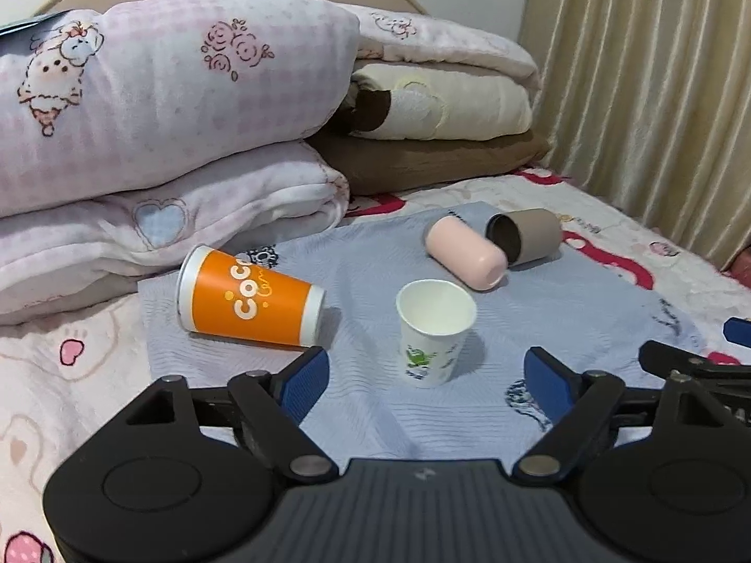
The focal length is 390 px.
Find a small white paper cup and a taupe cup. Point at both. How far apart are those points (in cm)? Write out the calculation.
Small white paper cup: at (436, 310), depth ≈ 34.8 cm
Taupe cup: at (529, 235), depth ≈ 52.6 cm
Gap across the image ≈ 15.8 cm
Depth gap = 52.6 - 34.8 = 17.8 cm
Total distance = sqrt(gap across the image^2 + depth gap^2) = sqrt(15.8^2 + 17.8^2) = 23.8 cm
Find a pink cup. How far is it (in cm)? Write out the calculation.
Pixel: (474, 258)
Edge pixels: (431, 225), (500, 280)
Apparent size = sqrt((500 - 431)^2 + (280 - 225)^2) = 88 px
Actual size ≈ 11.7 cm
Distance from the camera = focal length * actual size / apparent size = 390 * 11.7 / 88 = 51.9 cm
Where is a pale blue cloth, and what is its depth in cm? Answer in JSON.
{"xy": [567, 305], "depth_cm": 49.7}
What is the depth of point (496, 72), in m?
0.83
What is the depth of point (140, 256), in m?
0.36
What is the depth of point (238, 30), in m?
0.34
